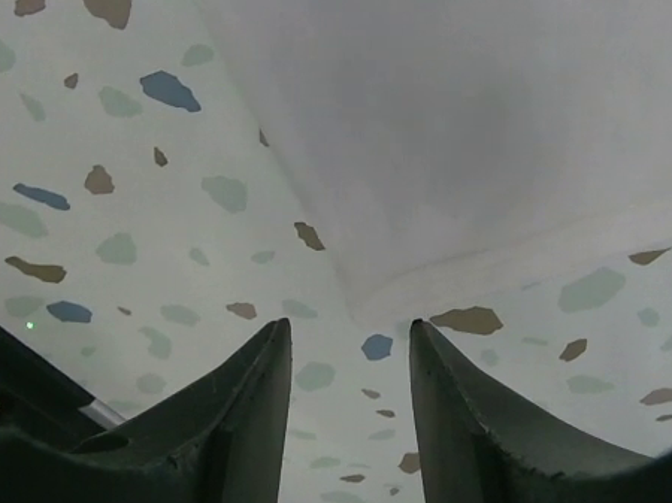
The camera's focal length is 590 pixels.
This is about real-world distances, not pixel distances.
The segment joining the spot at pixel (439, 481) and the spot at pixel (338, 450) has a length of 0.194 m.
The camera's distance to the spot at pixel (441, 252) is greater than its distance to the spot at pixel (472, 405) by 0.104 m.
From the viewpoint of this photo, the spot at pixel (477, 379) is 0.100 m away.
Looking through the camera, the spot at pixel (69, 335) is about 0.226 m away.
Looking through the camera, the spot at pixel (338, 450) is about 0.279 m away.
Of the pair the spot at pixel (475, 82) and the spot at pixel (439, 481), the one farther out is the spot at pixel (475, 82).
